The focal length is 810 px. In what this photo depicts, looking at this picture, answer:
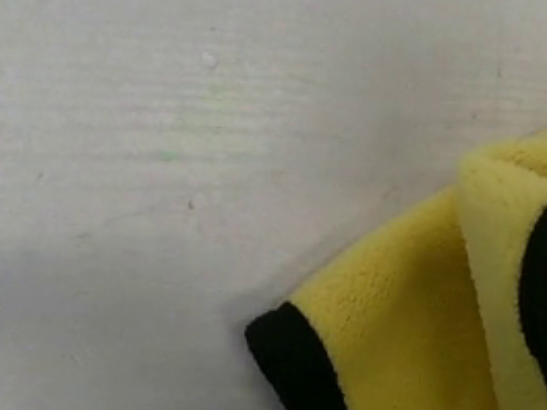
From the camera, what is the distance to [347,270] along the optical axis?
0.144 meters

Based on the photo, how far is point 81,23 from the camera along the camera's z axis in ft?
0.478

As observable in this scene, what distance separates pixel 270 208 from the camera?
15.0cm

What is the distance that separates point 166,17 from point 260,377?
2.60 inches

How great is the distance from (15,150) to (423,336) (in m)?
0.078

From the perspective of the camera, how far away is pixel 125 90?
0.480 ft

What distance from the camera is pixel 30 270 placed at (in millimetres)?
141

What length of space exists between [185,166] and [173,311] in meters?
0.026

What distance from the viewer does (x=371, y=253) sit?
14.5 centimetres

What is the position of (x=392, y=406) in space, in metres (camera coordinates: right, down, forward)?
(0.022, 0.037, 0.145)

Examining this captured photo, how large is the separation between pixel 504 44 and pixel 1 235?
0.100 m

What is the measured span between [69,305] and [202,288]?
2.3 cm

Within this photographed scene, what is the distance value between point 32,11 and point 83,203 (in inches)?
1.30

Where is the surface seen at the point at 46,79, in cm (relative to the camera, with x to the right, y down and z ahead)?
(-3.8, -2.1, 14.4)

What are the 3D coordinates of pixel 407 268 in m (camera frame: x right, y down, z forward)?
(0.024, 0.012, 0.145)

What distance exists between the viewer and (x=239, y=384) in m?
0.147

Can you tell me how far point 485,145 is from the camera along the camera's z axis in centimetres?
15.8

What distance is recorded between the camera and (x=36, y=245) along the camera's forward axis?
14.2 cm
